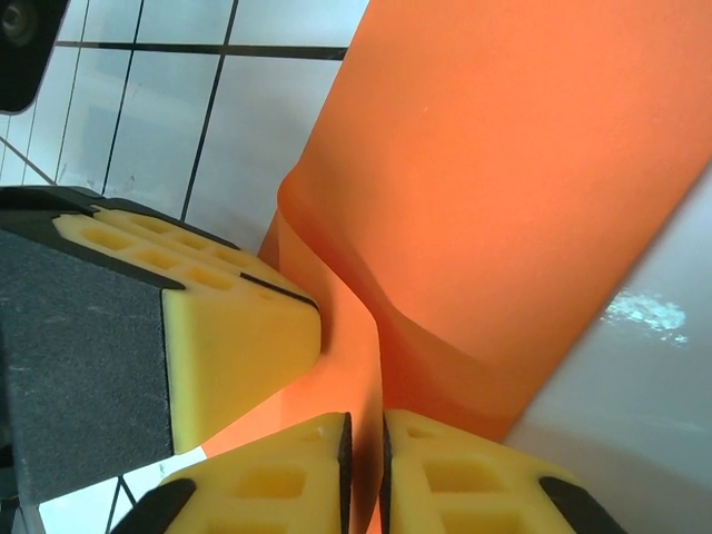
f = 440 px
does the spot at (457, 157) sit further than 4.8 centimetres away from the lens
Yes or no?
Yes
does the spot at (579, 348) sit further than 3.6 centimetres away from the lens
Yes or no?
Yes
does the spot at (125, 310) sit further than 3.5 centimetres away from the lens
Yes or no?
Yes
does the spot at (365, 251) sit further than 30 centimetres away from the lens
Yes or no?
No
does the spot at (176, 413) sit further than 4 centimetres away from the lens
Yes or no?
Yes
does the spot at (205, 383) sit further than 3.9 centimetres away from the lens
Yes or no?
Yes
